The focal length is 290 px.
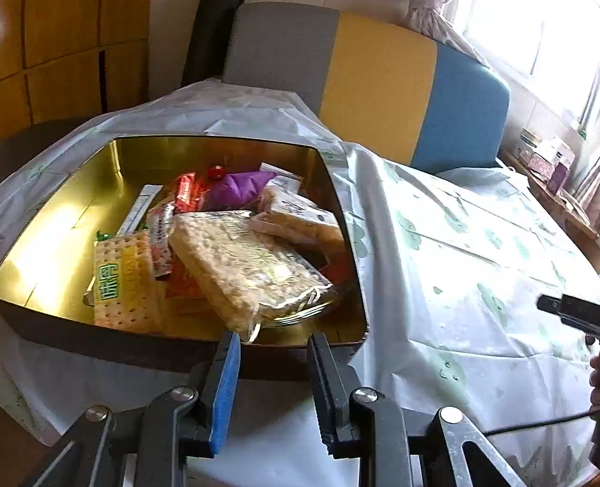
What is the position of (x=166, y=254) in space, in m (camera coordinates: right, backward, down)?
(-0.110, -0.221, 0.008)

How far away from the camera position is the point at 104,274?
0.584ft

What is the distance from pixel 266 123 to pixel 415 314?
1.512ft

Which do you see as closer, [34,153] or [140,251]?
[140,251]

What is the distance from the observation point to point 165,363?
0.500 feet

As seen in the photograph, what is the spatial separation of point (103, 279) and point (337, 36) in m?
1.039

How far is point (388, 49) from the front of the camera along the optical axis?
82.6 cm

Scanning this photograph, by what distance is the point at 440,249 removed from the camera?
13.34 inches

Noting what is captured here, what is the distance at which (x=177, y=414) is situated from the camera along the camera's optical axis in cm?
6.2

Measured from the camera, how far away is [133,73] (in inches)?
39.43

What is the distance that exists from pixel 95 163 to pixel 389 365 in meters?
0.374

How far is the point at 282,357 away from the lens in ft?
0.487

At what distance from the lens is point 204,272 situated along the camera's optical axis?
0.532 feet

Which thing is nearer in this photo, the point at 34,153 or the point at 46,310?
the point at 46,310

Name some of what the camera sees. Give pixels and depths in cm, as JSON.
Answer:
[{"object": "tablecloth", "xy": [452, 274], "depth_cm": 30.7}, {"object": "long white sachet", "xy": [138, 213], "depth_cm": 25.9}, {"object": "smaller pale pack", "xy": [298, 217], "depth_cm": 20.8}, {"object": "gold tin", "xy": [54, 236], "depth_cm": 20.7}]

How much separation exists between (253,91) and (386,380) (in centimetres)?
85.0

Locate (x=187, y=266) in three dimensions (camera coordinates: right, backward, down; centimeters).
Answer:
(-7.1, -17.4, 1.4)

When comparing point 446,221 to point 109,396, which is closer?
point 109,396
